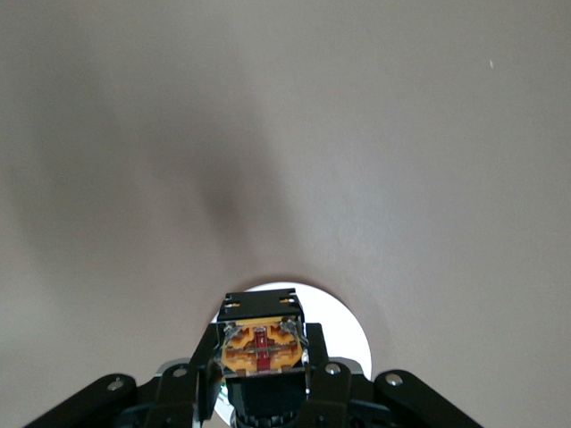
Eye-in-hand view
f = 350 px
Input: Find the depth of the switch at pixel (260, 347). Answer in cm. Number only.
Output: 14.0
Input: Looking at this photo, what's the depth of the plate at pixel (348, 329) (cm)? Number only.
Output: 37.6
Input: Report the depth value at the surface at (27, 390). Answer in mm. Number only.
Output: 403
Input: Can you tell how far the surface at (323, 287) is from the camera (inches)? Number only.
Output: 15.1
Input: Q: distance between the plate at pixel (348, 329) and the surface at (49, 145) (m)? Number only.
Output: 0.387
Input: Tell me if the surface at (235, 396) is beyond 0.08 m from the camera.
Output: Yep
